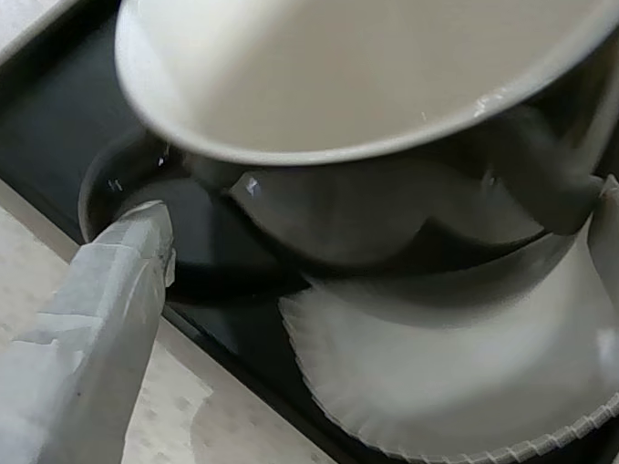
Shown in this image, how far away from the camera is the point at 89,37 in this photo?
0.890 feet

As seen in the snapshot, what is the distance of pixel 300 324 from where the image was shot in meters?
0.175

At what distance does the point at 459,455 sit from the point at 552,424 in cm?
2.6

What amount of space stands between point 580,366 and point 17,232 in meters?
0.205

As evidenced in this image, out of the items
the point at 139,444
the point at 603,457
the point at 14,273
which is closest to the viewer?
the point at 603,457

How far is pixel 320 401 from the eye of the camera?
6.62 inches

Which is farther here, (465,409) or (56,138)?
(56,138)

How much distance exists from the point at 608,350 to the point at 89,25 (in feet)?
0.814

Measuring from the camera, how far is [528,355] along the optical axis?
15.8 cm

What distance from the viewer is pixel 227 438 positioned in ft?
0.596

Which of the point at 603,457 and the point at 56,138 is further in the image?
the point at 56,138

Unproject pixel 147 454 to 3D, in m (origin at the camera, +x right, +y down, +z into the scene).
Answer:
(-0.051, 0.070, 0.184)

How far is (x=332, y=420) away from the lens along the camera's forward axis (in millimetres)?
169

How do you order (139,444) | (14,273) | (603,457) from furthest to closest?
(14,273), (139,444), (603,457)

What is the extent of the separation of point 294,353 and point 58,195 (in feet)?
0.379

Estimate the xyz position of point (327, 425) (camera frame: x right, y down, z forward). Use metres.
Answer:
(0.005, 0.056, 0.170)

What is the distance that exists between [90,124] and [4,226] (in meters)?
0.053

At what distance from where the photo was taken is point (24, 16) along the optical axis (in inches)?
11.49

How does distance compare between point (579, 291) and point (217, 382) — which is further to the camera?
point (217, 382)

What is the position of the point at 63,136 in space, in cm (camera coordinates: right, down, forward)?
(-10.1, -3.9, 24.5)

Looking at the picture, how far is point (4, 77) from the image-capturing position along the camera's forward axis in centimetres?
25.1

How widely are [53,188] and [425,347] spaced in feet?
0.510

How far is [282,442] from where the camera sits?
0.178 metres
